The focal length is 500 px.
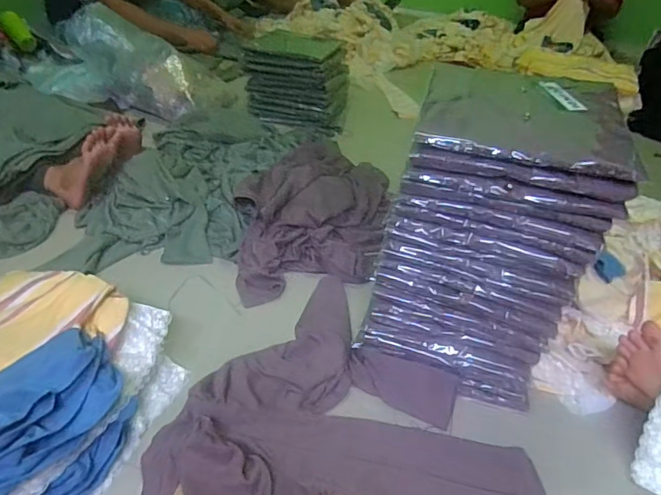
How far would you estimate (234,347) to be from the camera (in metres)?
0.85

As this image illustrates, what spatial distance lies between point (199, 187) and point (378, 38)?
4.730ft

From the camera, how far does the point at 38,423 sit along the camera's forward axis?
1.866 ft

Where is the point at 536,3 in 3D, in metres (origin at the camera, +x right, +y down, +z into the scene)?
(1.026, -1.222, 2.507)

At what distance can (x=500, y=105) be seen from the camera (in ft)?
2.12

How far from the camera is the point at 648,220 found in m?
1.03

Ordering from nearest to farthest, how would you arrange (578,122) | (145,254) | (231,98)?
(578,122), (145,254), (231,98)

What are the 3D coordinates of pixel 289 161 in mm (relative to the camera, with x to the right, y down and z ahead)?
(-104, -219, 1271)

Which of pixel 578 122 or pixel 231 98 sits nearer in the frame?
pixel 578 122

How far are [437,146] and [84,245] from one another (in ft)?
2.52

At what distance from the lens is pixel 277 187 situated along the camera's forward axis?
1170 millimetres

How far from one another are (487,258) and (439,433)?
0.908 ft

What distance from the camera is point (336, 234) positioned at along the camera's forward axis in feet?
3.70

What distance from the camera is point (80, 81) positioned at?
1.59 meters

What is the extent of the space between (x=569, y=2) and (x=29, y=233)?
2.40 meters

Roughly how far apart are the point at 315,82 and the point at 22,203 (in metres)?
0.88

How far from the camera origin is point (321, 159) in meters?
1.31

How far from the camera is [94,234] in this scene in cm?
106.2

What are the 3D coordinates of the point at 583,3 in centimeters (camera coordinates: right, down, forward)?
(116.8, -112.9, 231.7)

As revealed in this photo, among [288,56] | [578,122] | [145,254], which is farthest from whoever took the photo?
[288,56]

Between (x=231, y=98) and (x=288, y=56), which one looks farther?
(x=231, y=98)

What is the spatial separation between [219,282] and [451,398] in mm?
485

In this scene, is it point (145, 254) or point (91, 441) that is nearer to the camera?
point (91, 441)
